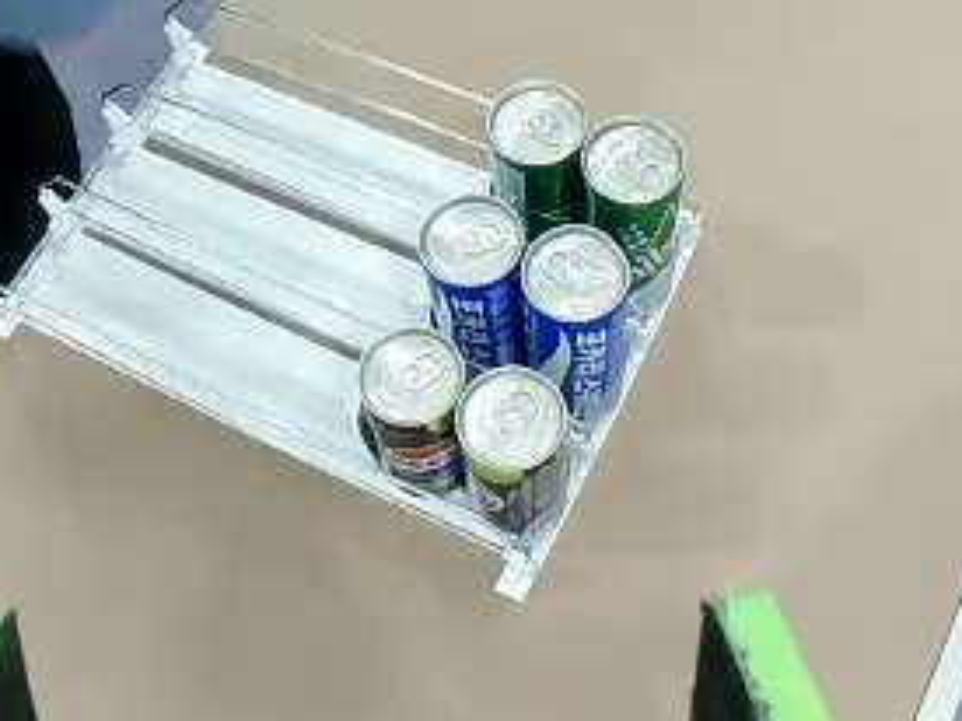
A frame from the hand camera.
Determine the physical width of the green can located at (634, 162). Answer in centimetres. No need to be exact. I'd estimate 5 centimetres.
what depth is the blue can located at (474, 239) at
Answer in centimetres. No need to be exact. 60 centimetres from the camera.
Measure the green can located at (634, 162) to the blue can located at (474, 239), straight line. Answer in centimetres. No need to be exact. Around 9 centimetres, point to point.
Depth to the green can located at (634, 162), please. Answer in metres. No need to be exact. 0.61 metres, roughly.
